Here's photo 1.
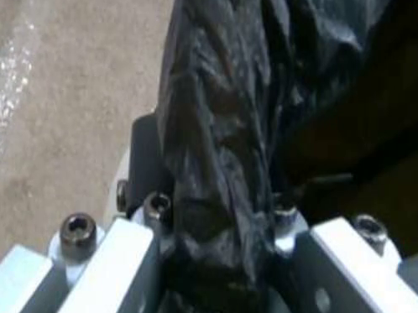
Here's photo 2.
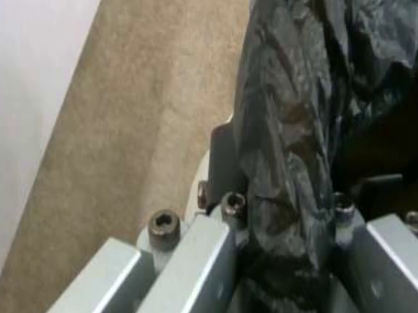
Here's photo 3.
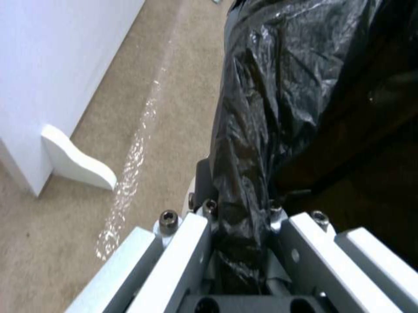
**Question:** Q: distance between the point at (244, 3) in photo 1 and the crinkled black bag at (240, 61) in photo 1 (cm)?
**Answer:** 1.3 cm.

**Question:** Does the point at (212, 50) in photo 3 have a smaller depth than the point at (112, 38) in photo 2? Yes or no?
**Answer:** No.

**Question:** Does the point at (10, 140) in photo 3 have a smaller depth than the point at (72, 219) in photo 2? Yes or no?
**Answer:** Yes.

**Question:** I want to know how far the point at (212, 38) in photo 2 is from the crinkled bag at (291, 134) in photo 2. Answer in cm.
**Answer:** 60.2 cm.

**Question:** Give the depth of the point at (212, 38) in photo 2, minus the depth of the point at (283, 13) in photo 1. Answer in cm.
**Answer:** 56.4 cm.

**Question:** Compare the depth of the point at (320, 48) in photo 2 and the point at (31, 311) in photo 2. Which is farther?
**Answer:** The point at (31, 311) in photo 2.

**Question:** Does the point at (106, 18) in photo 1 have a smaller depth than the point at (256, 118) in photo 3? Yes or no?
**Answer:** No.

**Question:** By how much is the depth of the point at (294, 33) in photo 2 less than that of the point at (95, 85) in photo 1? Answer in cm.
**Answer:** 50.4 cm.

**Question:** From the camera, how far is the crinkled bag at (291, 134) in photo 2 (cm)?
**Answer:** 9.3 cm.

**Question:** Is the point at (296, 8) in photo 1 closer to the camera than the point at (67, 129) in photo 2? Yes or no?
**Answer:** Yes.

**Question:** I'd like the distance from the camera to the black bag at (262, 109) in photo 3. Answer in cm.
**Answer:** 10.5 cm.

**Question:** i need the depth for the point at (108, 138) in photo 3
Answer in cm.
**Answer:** 57.6 cm.

